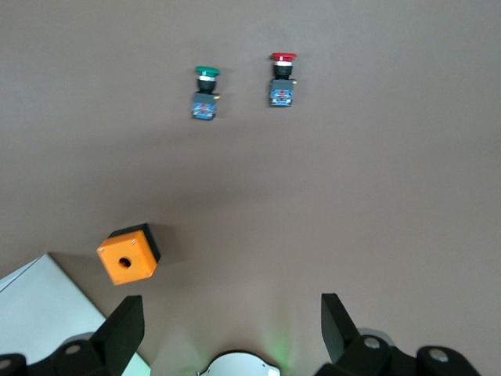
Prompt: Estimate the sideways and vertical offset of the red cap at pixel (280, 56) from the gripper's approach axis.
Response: 6cm right, 22cm up

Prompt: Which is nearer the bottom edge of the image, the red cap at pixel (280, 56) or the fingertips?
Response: The fingertips

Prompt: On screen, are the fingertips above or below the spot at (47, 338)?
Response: Above

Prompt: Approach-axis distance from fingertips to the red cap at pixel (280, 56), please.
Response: About 32cm

